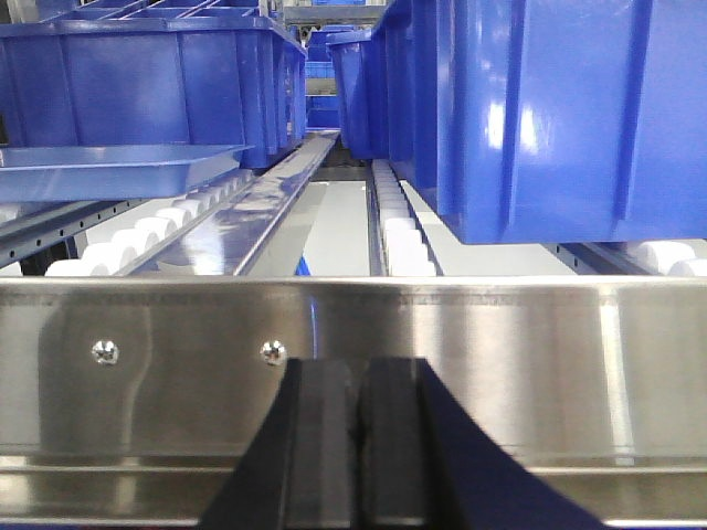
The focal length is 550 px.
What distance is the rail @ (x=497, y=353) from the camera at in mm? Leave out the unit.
196

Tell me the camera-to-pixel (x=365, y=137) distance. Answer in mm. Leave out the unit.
774

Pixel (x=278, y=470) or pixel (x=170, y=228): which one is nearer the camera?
pixel (x=278, y=470)

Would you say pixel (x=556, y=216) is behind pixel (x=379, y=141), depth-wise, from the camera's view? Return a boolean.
false

